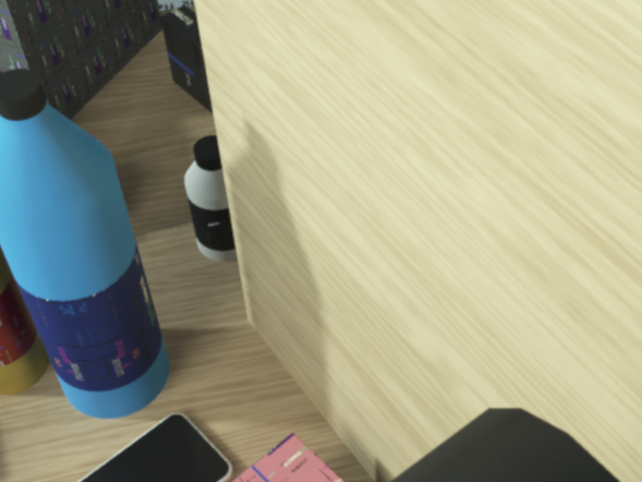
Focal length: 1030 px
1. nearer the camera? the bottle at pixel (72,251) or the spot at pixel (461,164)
The spot at pixel (461,164).
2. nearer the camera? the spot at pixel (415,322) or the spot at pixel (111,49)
The spot at pixel (415,322).
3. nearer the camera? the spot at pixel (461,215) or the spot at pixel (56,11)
The spot at pixel (461,215).
